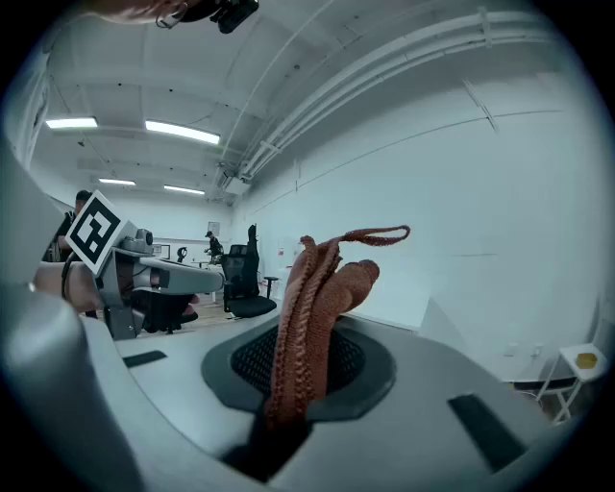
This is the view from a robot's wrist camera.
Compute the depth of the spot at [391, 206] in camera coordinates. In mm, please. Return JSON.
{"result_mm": 1175}
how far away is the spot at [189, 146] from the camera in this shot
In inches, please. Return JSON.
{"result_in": 94.6}
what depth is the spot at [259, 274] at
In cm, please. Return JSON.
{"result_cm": 312.9}
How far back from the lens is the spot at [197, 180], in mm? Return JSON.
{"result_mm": 3838}
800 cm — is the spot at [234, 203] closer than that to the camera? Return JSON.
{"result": true}
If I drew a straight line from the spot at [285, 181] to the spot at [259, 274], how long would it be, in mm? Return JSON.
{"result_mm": 2051}
